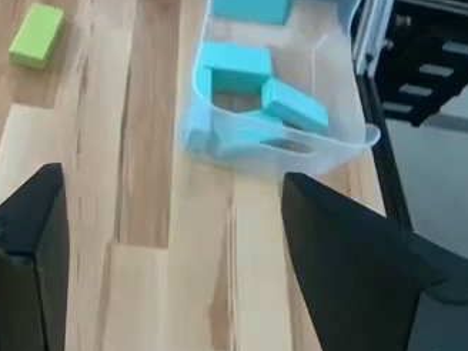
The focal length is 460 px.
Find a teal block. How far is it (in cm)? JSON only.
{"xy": [287, 103], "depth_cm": 38.6}
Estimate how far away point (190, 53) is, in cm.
44.2
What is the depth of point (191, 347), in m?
0.297
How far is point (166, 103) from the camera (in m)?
0.402
